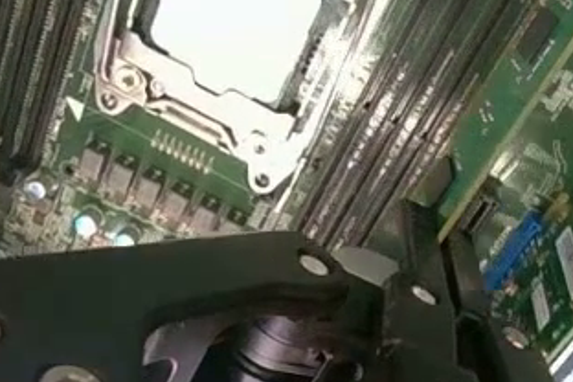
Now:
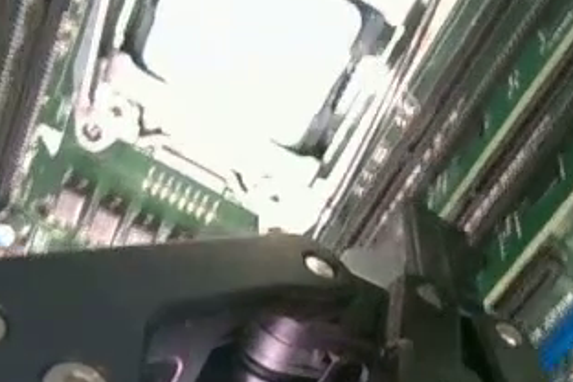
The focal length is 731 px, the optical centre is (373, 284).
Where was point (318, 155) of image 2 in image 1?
[293, 112]
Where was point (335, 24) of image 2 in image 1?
[300, 3]
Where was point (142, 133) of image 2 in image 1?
[149, 99]
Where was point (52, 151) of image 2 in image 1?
[77, 118]
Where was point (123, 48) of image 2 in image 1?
[133, 29]
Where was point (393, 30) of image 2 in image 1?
[348, 6]
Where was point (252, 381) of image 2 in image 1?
moved
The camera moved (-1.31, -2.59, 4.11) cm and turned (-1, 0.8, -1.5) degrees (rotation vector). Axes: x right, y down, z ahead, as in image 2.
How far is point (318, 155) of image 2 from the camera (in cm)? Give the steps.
Same point in image 1: (293, 112)
Lens distortion: small
Without the rotation = (293, 112) rotated by (1, -0.8, 1.5) degrees = (287, 96)
Disparity in y = 96 − 155 = -59 px
Pixels from centre = 96 − 284 = -188 px
Depth = (focal length × move down − pixels from centre × move ahead) ÷ disparity = (731 × (-2.59) − (-188) × 4.11) ÷ (-59) = (-1893.29 − (-772.68)) ÷ (-59) = -1120.61 ÷ (-59) = 19.0 cm
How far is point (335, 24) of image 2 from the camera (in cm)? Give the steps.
Same point in image 1: (300, 3)
Lens distortion: small
Without the rotation = (300, 3) rotated by (1, -0.8, 1.5) degrees = (297, -14)
Disparity in x = 297 − 335 = -38 px
Pixels from centre = 297 − 373 = -76 px
Depth = (focal length × move right − pixels from centre × move ahead) ÷ disparity = (731 × (-1.31) − (-76) × 4.11) ÷ (-38) = (-957.61 − (-312.36)) ÷ (-38) = -645.25 ÷ (-38) = 17.0 cm
